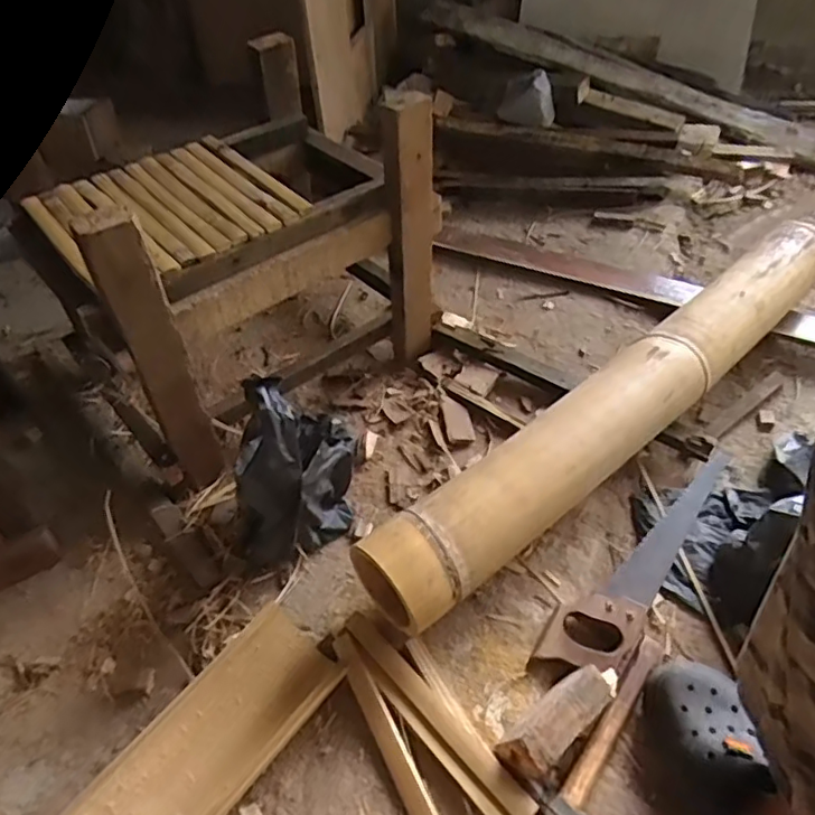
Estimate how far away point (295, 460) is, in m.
0.723
